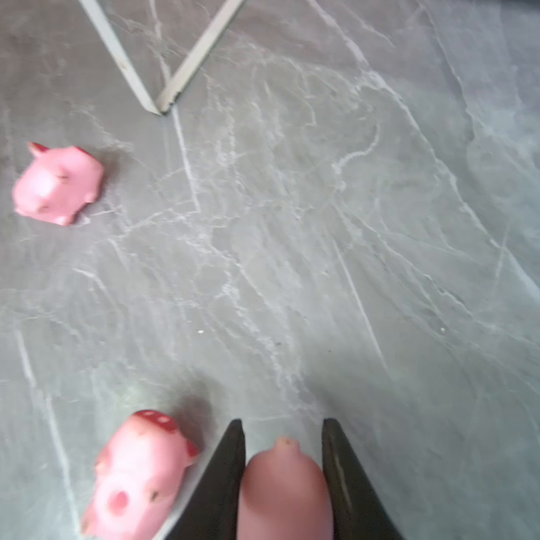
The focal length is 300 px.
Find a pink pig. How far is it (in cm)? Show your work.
Location: (148, 454)
Endpoints: (97, 460), (174, 499)
Size in the image = √((174 − 97)² + (499 − 460)²) = 86 px
Actual size ≈ 3.2 cm
Distance = focal length × actual size ÷ size in the image = 300 × 3.2 ÷ 86 = 11.2 cm
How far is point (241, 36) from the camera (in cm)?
22.2
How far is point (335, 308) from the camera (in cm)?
14.8
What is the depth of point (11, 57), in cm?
24.7
